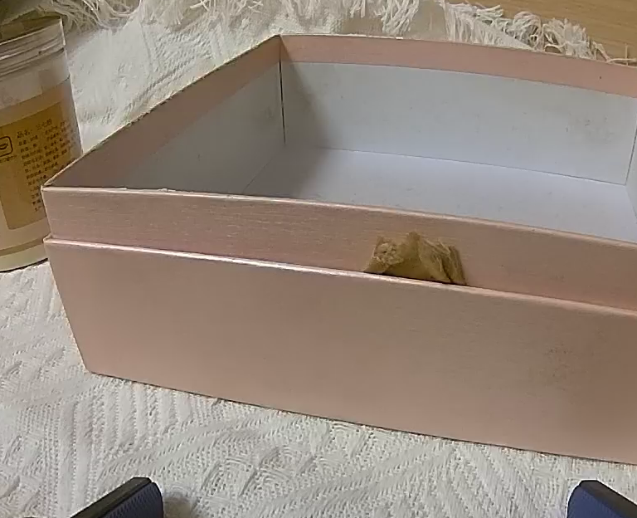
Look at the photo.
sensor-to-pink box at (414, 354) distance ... 15.1 cm.
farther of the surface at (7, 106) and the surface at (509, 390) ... The surface at (7, 106).
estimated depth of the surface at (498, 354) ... 14.4 cm.
